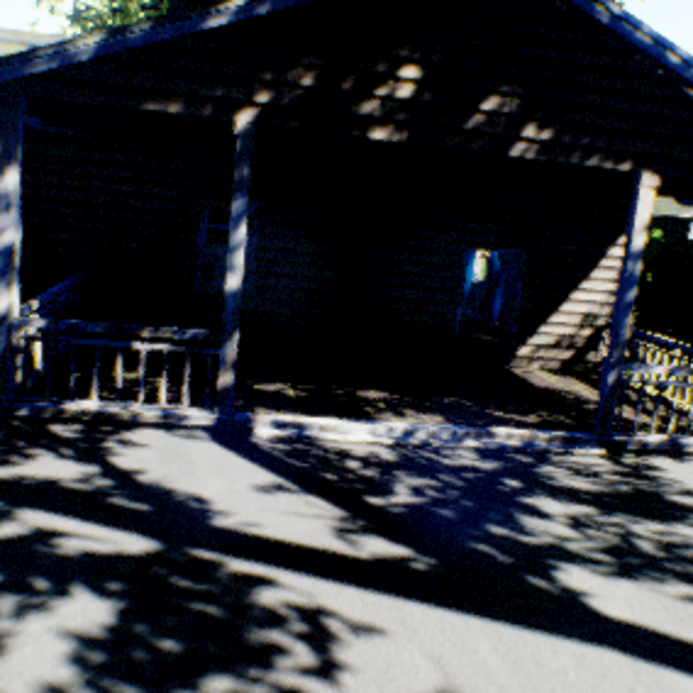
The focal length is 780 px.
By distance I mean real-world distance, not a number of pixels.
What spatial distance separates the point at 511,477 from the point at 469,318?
13.9 m

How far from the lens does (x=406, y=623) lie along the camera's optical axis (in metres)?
5.41

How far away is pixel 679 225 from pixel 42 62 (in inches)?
1818

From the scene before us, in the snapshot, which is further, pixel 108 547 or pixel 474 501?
pixel 474 501

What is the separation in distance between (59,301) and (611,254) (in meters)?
10.1

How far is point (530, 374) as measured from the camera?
1470 cm

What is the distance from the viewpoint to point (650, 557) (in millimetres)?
6994

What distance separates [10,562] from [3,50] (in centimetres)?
1311

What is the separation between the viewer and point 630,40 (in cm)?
887

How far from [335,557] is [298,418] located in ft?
11.4

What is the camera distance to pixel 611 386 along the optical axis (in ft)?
33.5

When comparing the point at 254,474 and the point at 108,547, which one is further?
the point at 254,474

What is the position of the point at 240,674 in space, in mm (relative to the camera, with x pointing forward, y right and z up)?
(4623, -628, -1963)

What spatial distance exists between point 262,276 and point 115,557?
874 cm

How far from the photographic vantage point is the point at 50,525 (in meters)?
6.36

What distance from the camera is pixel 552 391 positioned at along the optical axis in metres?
13.3

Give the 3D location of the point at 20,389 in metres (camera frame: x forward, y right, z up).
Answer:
(9.58, -3.98, -0.53)

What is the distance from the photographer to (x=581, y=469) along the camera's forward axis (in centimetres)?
942

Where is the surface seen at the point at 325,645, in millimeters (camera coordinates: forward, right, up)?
(5030, -130, -1945)

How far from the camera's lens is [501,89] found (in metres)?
9.25
